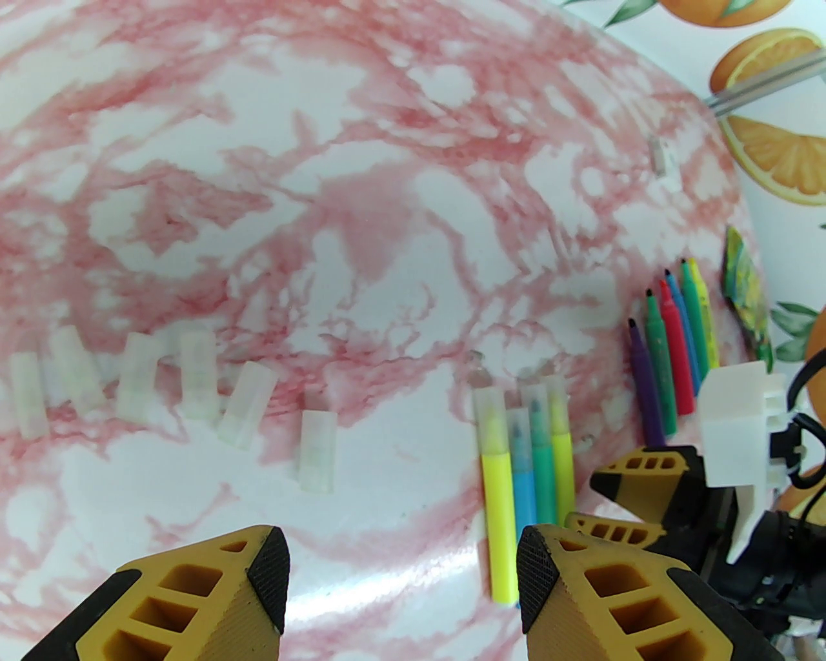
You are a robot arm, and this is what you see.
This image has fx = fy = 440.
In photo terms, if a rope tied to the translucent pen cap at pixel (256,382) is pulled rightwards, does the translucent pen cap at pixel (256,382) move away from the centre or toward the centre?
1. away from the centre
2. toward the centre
2
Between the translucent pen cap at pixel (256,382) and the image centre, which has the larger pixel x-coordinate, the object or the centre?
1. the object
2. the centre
2
